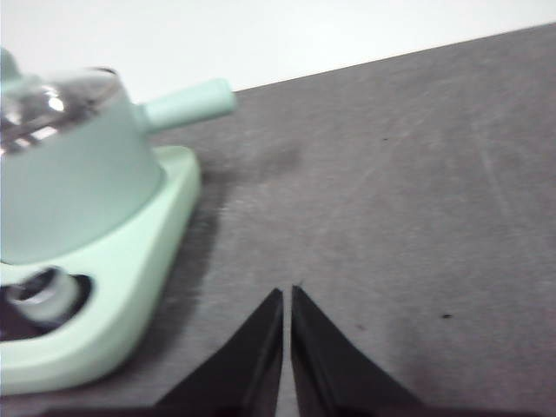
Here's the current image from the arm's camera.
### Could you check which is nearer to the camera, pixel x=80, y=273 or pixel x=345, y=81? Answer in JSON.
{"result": "pixel x=80, y=273"}

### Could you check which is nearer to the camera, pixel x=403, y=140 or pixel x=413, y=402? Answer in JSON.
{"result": "pixel x=413, y=402"}

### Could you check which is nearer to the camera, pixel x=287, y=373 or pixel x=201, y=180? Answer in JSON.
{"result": "pixel x=287, y=373"}

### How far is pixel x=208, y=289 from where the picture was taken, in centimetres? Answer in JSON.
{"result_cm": 30.8}

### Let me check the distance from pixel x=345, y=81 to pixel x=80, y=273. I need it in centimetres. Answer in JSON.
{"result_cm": 50.2}

